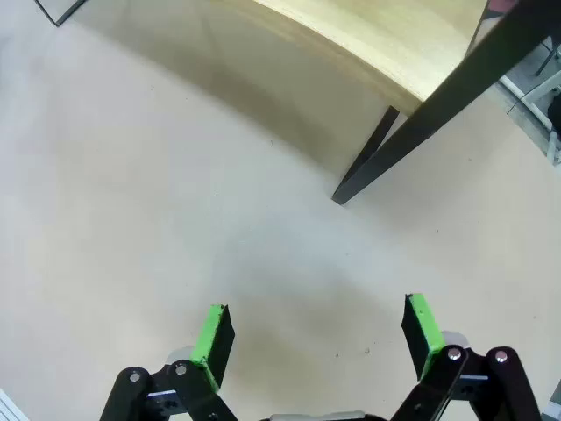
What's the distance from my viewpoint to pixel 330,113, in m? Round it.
It's roughly 0.27m from the lens.

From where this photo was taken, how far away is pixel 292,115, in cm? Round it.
That's 27cm.

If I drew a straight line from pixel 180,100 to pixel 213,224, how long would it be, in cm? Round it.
It's about 12cm.

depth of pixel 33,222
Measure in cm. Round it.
I'd estimate 25cm.

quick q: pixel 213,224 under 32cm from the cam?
yes

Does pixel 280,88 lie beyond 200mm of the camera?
yes

